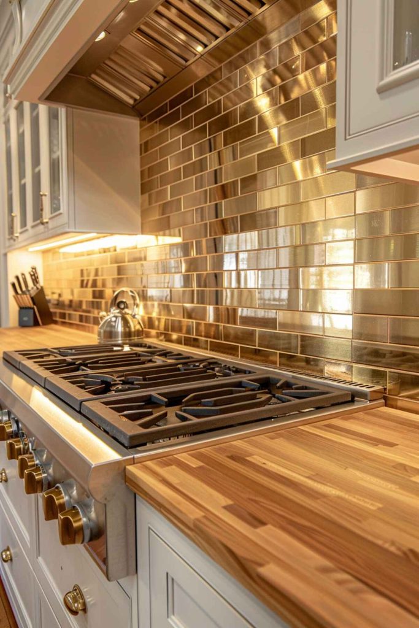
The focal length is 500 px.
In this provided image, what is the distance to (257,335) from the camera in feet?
5.03

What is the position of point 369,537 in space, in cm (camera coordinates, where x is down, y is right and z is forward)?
(23, 17, 53)

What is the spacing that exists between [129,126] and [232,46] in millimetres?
750

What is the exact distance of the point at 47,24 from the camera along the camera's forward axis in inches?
54.1

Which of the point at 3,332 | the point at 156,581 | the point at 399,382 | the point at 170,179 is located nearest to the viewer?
the point at 156,581

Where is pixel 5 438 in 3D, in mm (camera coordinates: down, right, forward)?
(339, -557, 1368)

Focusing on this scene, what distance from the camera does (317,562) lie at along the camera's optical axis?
0.48 m

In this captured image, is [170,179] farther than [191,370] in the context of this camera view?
Yes

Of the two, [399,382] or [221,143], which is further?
[221,143]

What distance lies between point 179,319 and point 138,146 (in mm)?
803

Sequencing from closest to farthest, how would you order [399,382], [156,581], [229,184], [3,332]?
[156,581] → [399,382] → [229,184] → [3,332]

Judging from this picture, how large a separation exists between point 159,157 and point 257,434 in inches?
57.3

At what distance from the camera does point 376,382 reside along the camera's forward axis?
3.72 ft

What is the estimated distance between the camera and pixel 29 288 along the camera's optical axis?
3.55m

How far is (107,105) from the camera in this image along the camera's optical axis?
2.03 m

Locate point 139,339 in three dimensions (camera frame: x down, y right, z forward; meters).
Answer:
(0.10, -0.28, 2.03)

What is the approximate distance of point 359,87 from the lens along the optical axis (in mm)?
669

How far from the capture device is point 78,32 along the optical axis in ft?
4.35

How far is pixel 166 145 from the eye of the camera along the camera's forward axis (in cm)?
197

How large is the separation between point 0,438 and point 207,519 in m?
0.99

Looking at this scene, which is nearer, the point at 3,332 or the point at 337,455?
the point at 337,455

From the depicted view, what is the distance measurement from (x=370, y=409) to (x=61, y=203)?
157 centimetres

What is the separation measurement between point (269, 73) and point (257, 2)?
6.9 inches
